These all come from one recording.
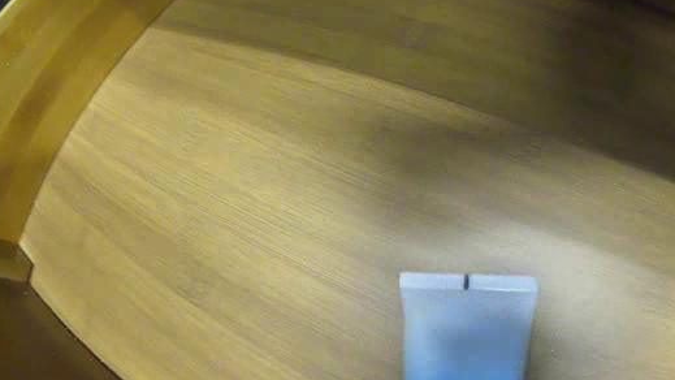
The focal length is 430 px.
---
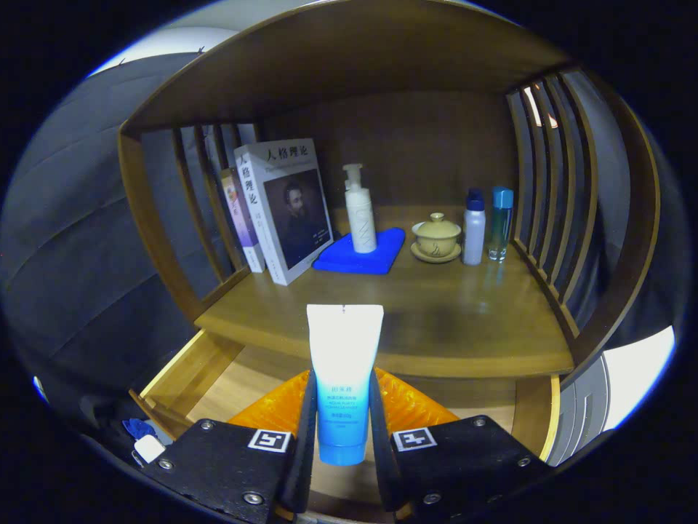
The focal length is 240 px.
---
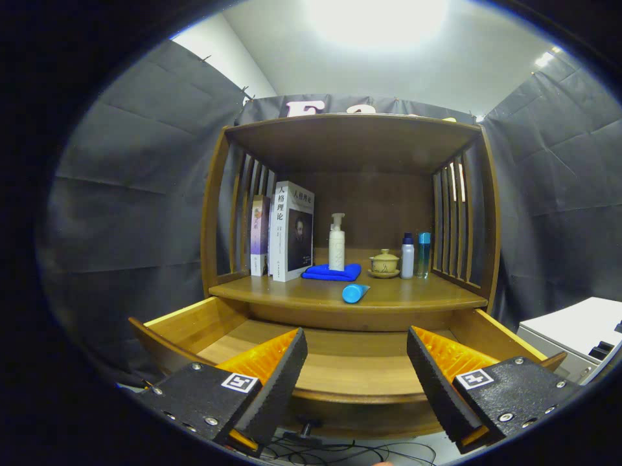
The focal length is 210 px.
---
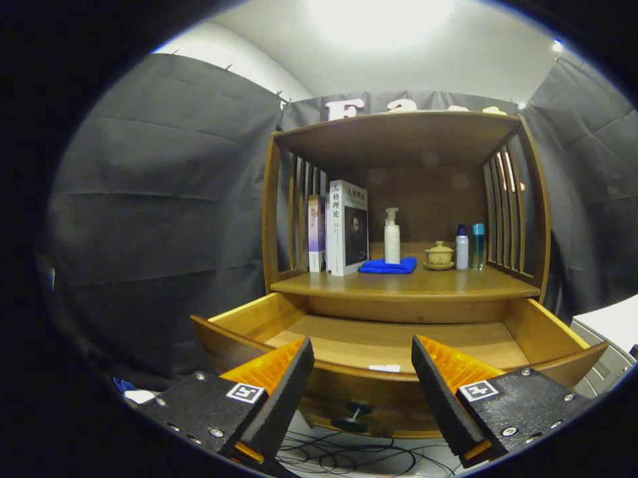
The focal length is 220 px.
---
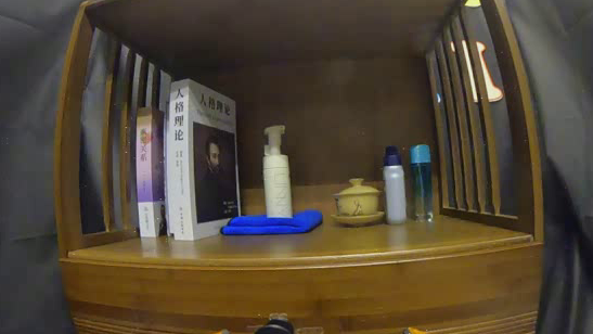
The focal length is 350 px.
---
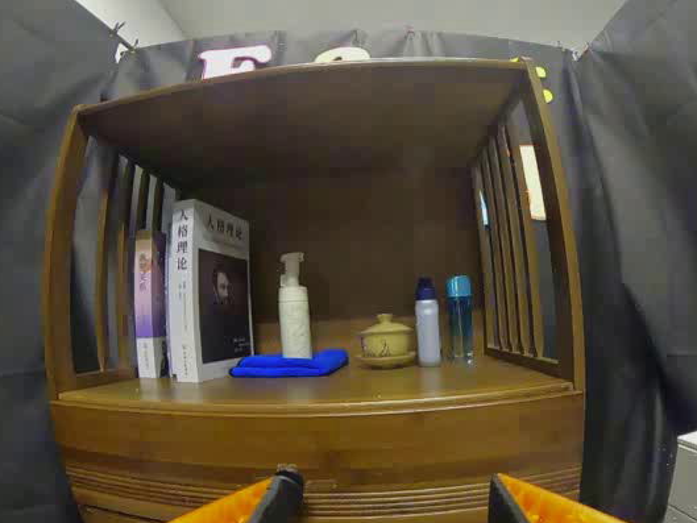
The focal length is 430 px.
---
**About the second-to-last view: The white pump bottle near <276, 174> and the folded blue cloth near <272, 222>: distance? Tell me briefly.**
About 0.103 meters.

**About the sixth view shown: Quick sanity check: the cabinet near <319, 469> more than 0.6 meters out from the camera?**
no

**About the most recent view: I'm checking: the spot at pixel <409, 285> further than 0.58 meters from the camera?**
yes

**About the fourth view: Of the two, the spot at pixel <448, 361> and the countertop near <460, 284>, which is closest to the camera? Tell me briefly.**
The spot at pixel <448, 361>.

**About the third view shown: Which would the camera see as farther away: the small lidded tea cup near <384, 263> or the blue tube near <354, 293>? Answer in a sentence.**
The small lidded tea cup is further.

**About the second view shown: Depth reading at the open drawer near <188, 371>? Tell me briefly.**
Somewhere near 0.281 meters.

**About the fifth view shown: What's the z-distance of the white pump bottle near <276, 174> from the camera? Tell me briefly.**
Roughly 0.600 meters from the viewpoint.

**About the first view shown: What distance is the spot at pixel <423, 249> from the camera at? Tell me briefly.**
Somewhere near 0.149 meters.

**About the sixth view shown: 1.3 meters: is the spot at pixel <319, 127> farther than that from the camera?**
no

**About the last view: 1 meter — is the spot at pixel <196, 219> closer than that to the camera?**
yes

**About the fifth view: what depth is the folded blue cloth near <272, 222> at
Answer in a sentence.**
It's roughly 0.542 meters from the lens.

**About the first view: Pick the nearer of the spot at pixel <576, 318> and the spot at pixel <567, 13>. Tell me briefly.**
The spot at pixel <576, 318>, it seems.

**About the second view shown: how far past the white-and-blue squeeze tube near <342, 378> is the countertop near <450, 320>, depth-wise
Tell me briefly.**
About 0.148 meters.

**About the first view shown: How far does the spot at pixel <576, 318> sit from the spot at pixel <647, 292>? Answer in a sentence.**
My estimate is 0.030 meters.

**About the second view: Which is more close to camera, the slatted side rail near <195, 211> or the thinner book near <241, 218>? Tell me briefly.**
Looks like the slatted side rail.

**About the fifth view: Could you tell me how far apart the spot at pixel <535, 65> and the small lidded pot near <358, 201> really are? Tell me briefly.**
1.143 meters

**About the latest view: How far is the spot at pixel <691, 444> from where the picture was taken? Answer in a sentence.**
It's roughly 0.370 meters from the lens.

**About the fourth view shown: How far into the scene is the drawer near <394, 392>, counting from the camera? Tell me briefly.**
Depth: 0.137 meters.

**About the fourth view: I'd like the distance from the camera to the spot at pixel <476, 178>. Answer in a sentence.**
That's 0.555 meters.

